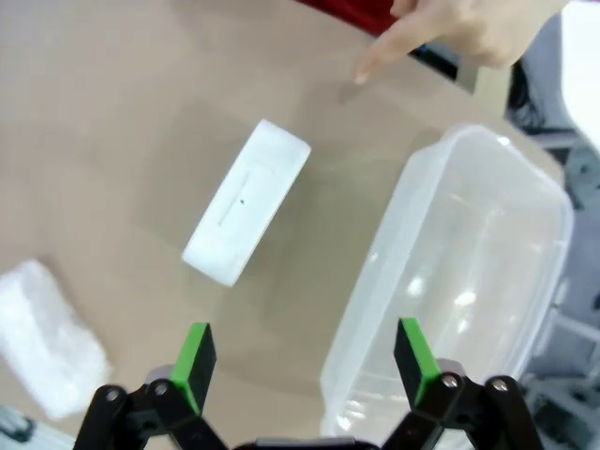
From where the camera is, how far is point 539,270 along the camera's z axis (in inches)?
12.67

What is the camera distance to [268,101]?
0.322 meters

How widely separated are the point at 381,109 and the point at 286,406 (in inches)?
14.03

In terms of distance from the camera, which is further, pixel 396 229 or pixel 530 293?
pixel 530 293

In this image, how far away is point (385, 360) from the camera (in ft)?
1.268

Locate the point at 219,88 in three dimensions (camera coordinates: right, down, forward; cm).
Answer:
(-7.9, -14.2, 31.1)

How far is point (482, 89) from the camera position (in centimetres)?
109.6

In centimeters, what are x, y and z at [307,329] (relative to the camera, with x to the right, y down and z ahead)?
(0.7, 10.5, 36.3)

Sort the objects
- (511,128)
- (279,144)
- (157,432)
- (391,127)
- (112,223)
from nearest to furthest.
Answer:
(157,432) < (279,144) < (112,223) < (391,127) < (511,128)

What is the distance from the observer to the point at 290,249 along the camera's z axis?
1.138 ft

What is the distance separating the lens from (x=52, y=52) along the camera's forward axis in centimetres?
26.3

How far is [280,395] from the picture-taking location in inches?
14.52

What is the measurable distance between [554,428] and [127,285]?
2.436m

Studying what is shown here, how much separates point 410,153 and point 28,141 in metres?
0.421

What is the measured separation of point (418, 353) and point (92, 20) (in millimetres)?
411

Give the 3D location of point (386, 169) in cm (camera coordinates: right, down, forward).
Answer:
(9.2, -6.8, 35.6)

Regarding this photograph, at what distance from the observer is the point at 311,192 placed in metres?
0.344

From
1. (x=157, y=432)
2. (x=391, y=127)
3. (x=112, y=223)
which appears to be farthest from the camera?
(x=391, y=127)

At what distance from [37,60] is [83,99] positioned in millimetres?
89

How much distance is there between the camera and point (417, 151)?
361mm

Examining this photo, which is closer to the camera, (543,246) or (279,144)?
(279,144)

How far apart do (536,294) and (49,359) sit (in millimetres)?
504

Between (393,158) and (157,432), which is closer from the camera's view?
(157,432)
